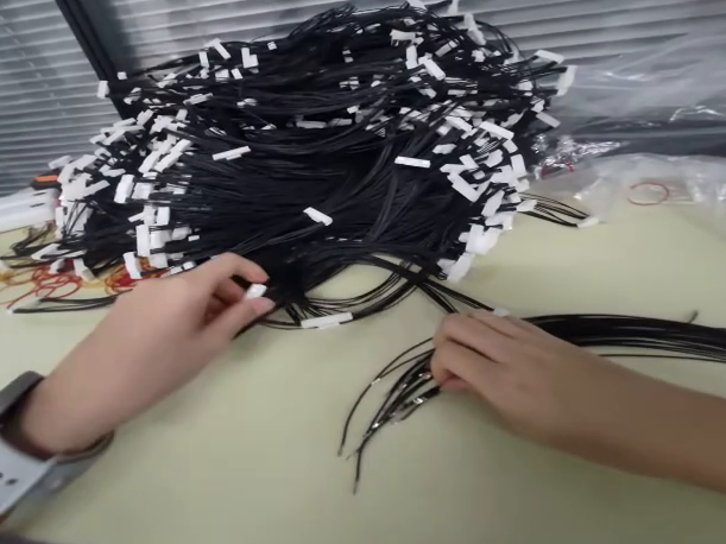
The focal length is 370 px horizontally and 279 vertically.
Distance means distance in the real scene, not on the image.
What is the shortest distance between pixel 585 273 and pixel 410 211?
159 millimetres

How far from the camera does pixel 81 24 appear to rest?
0.430 m

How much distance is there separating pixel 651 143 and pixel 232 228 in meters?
0.468

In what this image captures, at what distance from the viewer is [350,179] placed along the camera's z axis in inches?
13.69

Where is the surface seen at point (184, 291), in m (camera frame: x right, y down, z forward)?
(-0.092, 0.013, 0.191)

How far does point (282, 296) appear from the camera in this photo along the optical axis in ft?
1.097

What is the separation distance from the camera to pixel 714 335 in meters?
0.279

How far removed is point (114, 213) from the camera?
1.290 ft

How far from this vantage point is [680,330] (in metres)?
0.283

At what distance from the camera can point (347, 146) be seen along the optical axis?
0.340 metres

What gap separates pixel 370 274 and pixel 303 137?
19.7 centimetres

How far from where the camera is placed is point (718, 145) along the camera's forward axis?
418 mm

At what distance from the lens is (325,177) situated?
34.5 cm

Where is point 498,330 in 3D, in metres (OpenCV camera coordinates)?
(0.077, 0.043, 0.237)

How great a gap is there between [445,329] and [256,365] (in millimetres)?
137

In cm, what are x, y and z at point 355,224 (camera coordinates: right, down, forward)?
(-0.9, -6.3, 36.3)
